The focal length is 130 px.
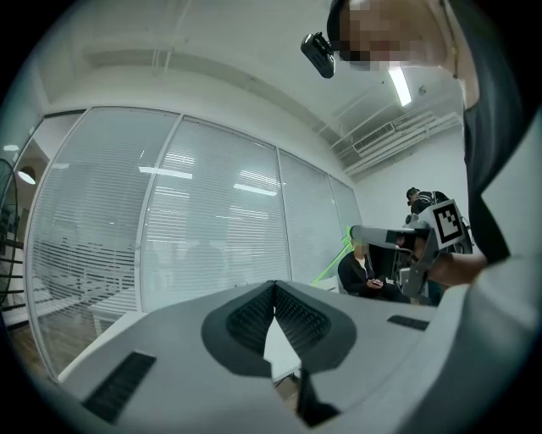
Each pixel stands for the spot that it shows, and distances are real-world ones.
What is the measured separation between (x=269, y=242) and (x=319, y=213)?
874 mm

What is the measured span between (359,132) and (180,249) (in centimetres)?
405.1

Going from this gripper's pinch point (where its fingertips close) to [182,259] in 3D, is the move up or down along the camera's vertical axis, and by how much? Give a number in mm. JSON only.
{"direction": "down", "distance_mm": 209}

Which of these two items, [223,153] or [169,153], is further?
[223,153]

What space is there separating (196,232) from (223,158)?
2.251ft

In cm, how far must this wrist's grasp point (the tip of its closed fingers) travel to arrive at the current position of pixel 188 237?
81.3

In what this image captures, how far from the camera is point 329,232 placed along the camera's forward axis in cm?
159.8

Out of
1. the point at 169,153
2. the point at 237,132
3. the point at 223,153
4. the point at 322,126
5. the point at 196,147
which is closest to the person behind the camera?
the point at 169,153

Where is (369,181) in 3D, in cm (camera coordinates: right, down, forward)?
(236.4, -83.5, 258.2)

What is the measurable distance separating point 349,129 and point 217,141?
3.083 m

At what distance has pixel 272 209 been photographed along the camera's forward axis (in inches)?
46.17

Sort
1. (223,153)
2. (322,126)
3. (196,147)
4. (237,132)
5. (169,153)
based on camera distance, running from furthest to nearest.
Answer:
(322,126) → (237,132) → (223,153) → (196,147) → (169,153)

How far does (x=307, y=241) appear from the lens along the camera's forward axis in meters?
1.302

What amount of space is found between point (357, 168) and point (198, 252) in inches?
136.97

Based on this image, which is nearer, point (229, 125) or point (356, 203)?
point (229, 125)

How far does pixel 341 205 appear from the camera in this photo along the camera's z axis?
208.5 centimetres

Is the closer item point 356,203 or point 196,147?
point 196,147

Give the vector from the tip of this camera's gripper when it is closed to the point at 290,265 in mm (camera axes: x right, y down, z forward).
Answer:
(157, 386, 979)

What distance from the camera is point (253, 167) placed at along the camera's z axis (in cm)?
120.5

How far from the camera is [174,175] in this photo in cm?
76.0

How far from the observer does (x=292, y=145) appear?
5.777 ft

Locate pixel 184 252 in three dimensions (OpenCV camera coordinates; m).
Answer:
(-0.535, 0.220, 0.680)

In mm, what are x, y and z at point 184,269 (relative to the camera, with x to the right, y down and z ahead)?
(-523, 322, 647)

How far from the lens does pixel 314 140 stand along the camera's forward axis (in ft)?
7.794

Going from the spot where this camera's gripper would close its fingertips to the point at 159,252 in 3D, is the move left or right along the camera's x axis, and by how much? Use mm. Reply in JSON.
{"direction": "left", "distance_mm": 662}

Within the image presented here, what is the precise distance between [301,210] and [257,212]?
0.546m

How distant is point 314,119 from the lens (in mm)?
2354
